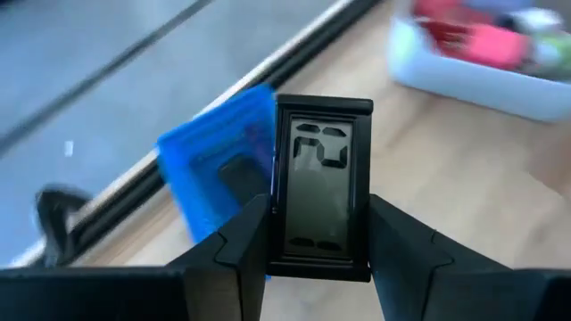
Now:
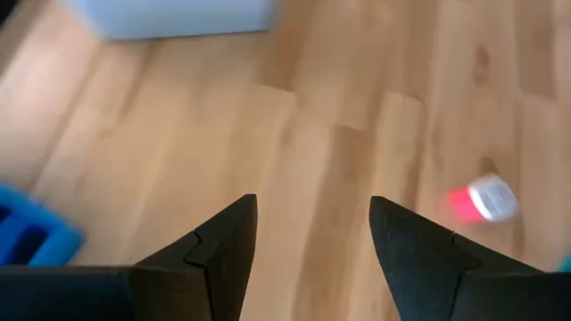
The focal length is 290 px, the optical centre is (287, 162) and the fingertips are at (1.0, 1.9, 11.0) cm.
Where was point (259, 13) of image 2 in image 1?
[560, 112]
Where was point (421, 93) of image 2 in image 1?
out of view
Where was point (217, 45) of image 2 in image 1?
[494, 118]
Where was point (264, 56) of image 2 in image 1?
[538, 147]
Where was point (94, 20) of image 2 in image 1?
[399, 66]
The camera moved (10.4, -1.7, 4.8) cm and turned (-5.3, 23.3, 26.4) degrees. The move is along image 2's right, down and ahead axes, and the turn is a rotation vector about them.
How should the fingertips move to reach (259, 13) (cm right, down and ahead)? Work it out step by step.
Match in image 1: (560, 112)
Lens distortion: small
Without the rotation = (560, 112) rotated by (5.3, -23.3, -26.4) degrees = (357, 26)
Parallax in x = 357 - 259 = 98 px
Pixels from centre = 357 - 287 = 70 px
Depth = (focal length × move right - pixels from centre × move ahead) / parallax = (290 × 10.4 - 70 × 4.8) / 98 = (3016 - 336) / 98 = 2680 / 98 = 27.3 cm
Right of the camera = (x - centre x) × depth / focal length = (259 - 287) × 27.3 / 290 = -2.6 cm
Down from the camera = (y - centre y) × depth / focal length = (13 - 162) × 27.3 / 290 = -14.0 cm
From the fingertips = (right, down, depth) - fingertips = (-2.6, -14.0, 27.3) - (1.0, 1.9, 11.0) = (-3.6, -15.9, 16.3) cm
Is that point where the fingertips would close? no
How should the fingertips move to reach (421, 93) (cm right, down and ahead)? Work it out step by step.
Match in image 1: out of view, so can't triangulate
Estimated depth ≈ 28.6 cm
Right of the camera ≈ 13.4 cm
Down from the camera ≈ -6.9 cm
From the fingertips = (right, down, depth) - fingertips = (13.4, -6.9, 28.6) - (1.0, 1.9, 11.0) = (12.4, -8.8, 17.6) cm
Is that point where the fingertips would close? no
